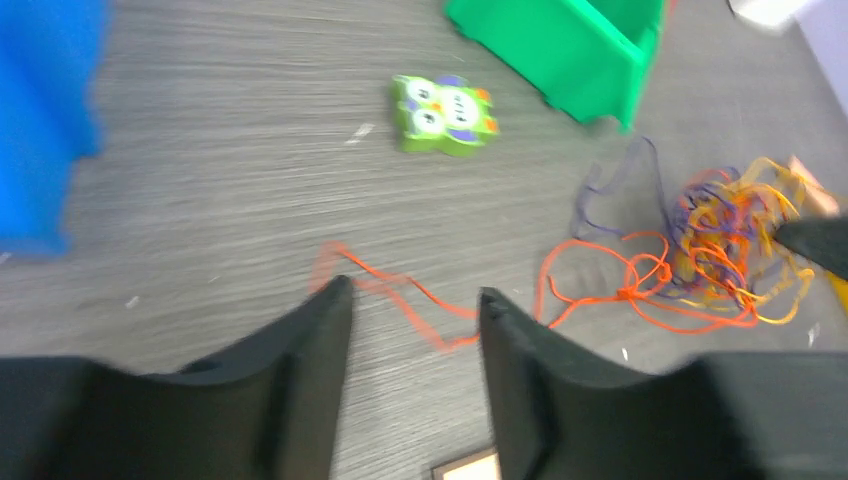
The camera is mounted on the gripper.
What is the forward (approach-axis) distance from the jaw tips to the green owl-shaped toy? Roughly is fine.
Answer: For the fingertips to be even with the green owl-shaped toy, the arm must advance 163 mm.
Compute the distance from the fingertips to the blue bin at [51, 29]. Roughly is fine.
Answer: The gap from the gripper tips to the blue bin at [51, 29] is around 174 mm.
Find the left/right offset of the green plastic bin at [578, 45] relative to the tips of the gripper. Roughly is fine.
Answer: Measured left/right from the fingertips, the green plastic bin at [578, 45] sits 114 mm to the right.
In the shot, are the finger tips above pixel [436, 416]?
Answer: Yes.
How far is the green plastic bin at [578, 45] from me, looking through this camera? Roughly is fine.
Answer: In this image, the depth of the green plastic bin at [578, 45] is roughly 306 mm.
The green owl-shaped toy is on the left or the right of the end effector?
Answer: With the gripper as reference, the green owl-shaped toy sits to the right.
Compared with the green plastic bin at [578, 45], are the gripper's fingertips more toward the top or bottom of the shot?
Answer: The gripper's fingertips are nearer the bottom of the shot than the green plastic bin at [578, 45].
